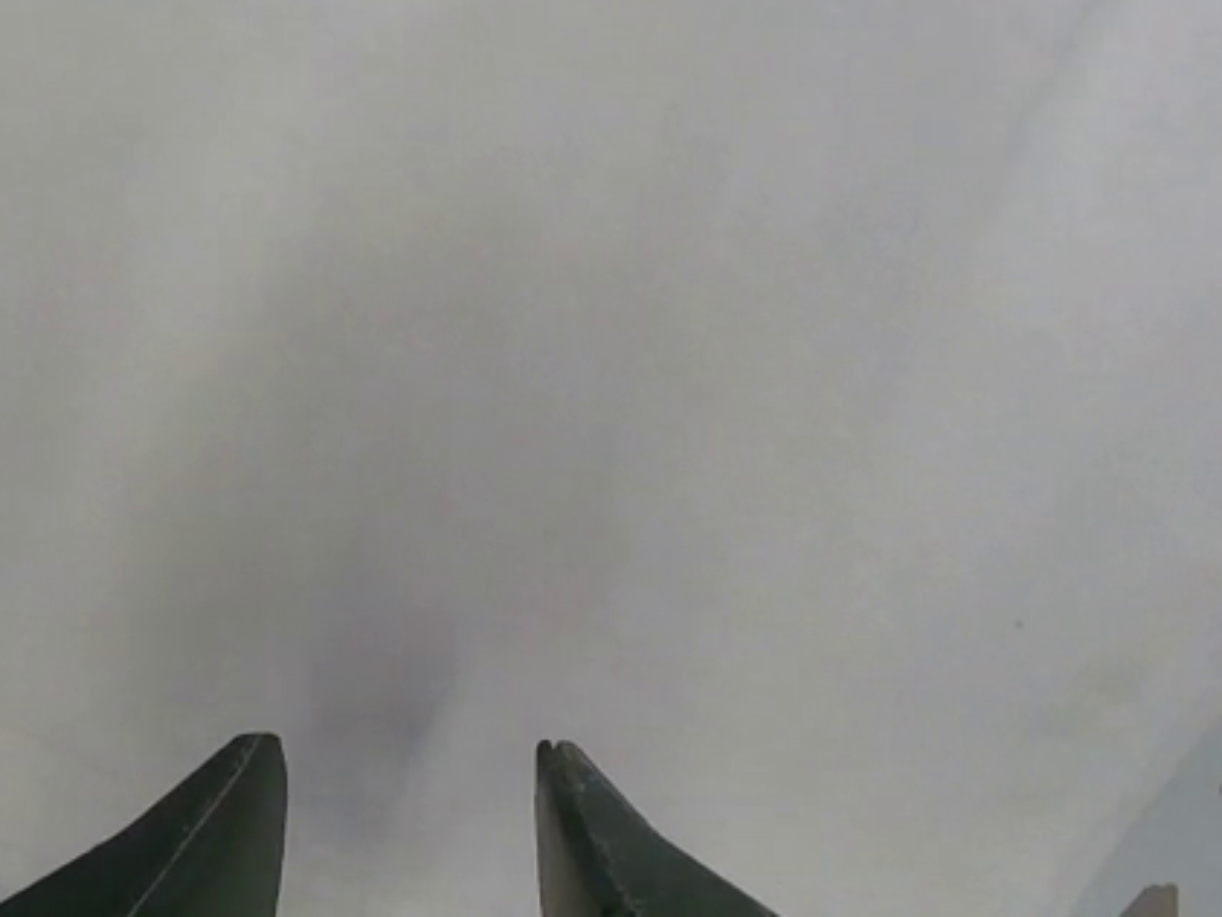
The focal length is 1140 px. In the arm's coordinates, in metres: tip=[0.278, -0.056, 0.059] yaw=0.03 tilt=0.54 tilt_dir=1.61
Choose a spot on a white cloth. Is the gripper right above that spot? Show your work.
White cloth: at (756, 332)
Spot straight below the gripper: (417, 639)
Offset right in the image ~ 0.053 m
Offset up in the image ~ 0.051 m
Image right, in the arm's axes = (cos(yaw), sin(yaw)) = (cos(0.03), sin(0.03)) = (1.000, 0.030)
Image up, in the arm's axes = (-sin(yaw), cos(yaw)) = (-0.030, 1.000)
Move = offset right * image right + offset up * image up = 0.053 * (1.000, 0.030) + 0.051 * (-0.030, 1.000) = (0.051, 0.053) m
Goal = tip + move = (0.278, -0.056) + (0.051, 0.053) = (0.329, -0.003) m
Distance to move = sqrt(0.051**2 + 0.053**2) = 0.074 m
Lined up (within 0.02 m)? 0.074 >= 0.02, so no
